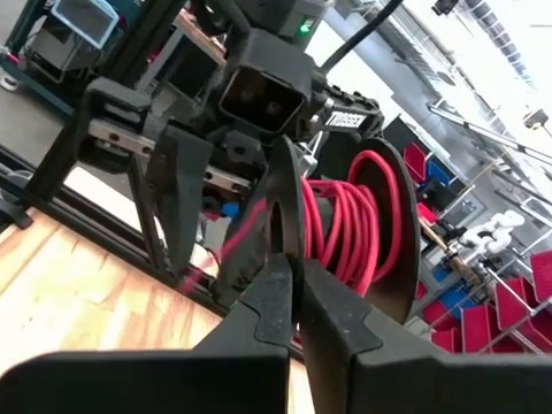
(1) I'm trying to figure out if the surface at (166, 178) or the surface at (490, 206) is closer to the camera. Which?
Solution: the surface at (166, 178)
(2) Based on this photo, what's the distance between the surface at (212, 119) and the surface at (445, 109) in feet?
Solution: about 17.6ft
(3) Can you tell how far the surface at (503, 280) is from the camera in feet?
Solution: about 9.7ft
